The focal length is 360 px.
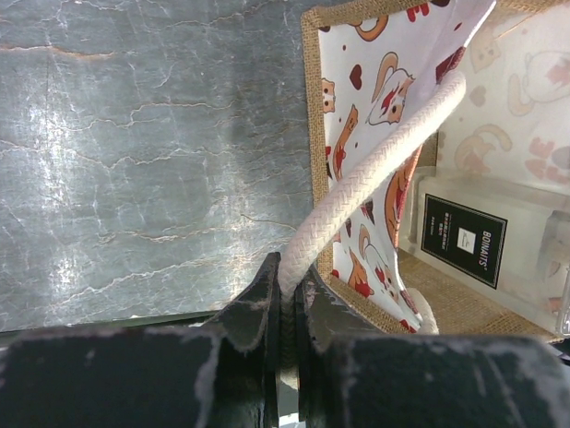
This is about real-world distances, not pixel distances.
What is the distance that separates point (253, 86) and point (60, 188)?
0.143 metres

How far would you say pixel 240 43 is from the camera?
0.802 feet

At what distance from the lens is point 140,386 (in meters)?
0.034

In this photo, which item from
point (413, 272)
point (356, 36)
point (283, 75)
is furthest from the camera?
point (413, 272)

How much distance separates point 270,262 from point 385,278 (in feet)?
0.285

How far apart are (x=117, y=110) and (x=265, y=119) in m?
0.098

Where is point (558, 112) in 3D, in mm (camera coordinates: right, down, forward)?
(176, -65, 225)

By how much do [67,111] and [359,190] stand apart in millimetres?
202

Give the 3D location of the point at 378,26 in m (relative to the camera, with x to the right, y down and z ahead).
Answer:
(0.051, -0.101, 0.192)

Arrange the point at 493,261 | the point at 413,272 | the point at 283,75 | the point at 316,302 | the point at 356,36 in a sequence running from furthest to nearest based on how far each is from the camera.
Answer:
the point at 413,272 → the point at 283,75 → the point at 493,261 → the point at 356,36 → the point at 316,302

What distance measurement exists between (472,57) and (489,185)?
10.0cm

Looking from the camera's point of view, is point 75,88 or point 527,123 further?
point 527,123

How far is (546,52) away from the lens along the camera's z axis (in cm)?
22.6

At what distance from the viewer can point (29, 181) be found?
222 mm

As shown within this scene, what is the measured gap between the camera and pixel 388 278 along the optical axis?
0.184 m

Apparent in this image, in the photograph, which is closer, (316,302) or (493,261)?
(316,302)

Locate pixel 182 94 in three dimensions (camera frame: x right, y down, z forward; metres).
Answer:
(-0.068, -0.079, 0.240)

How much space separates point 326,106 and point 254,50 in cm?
6.5

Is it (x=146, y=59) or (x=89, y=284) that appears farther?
(x=89, y=284)

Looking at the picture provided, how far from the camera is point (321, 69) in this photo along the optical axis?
0.866 ft

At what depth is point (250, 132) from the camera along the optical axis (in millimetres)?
264

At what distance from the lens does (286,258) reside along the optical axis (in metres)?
0.105

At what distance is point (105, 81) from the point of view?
22.2cm
